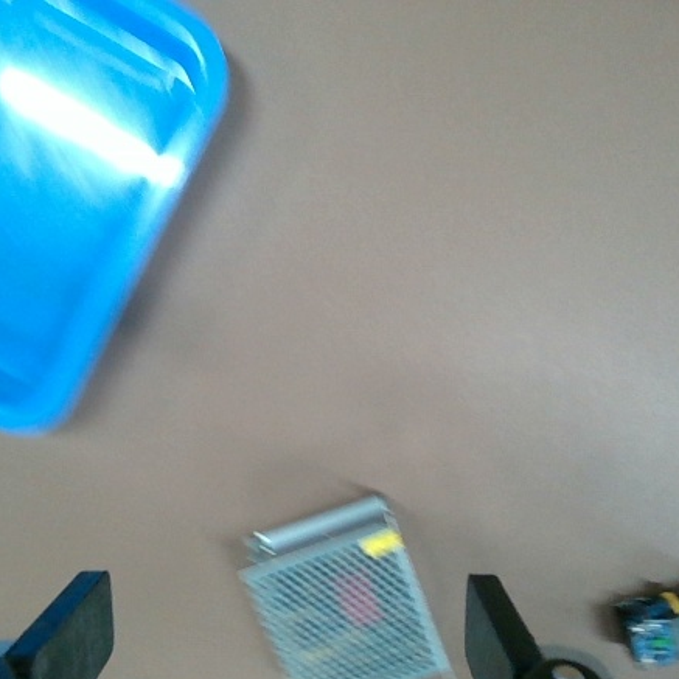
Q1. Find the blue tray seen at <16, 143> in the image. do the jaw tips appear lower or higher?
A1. Lower

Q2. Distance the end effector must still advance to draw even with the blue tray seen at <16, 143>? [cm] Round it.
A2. 21 cm

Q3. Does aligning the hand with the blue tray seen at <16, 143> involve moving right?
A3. No

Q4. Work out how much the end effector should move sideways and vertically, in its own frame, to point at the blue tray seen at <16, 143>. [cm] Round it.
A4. Left 18 cm, then up 19 cm

